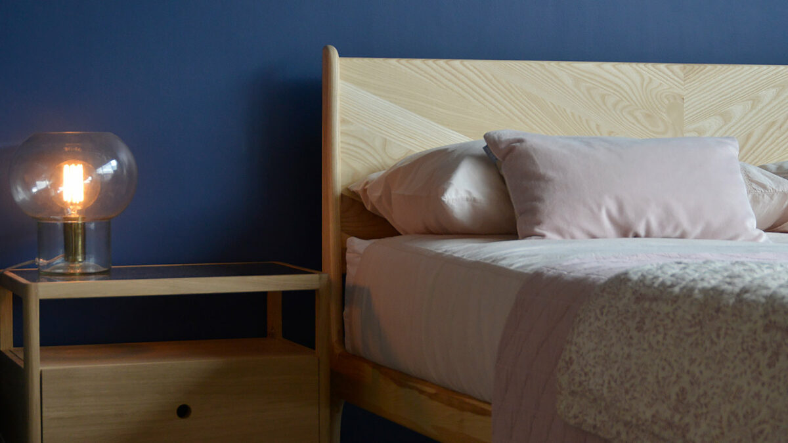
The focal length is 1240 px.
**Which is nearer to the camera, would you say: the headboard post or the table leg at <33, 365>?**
The table leg

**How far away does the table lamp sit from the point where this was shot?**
2.21 meters

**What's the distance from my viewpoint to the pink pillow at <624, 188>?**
2.13 meters

